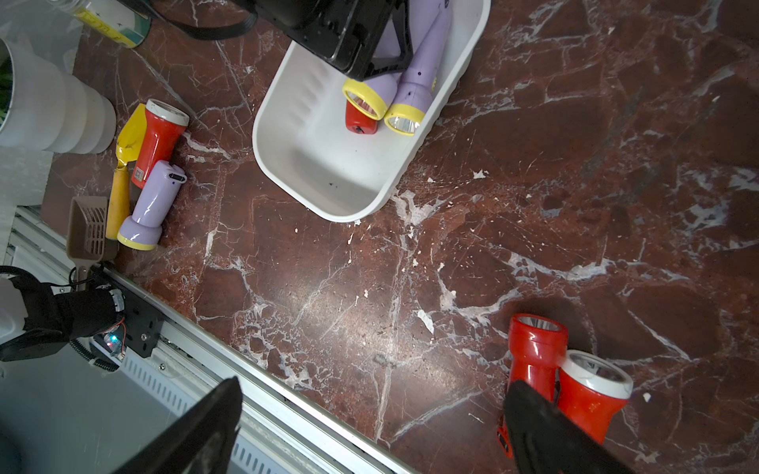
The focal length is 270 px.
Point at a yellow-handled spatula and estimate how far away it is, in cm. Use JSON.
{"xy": [122, 175], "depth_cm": 39.8}
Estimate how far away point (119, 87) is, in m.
0.438
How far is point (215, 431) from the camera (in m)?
0.079
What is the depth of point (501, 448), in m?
0.276
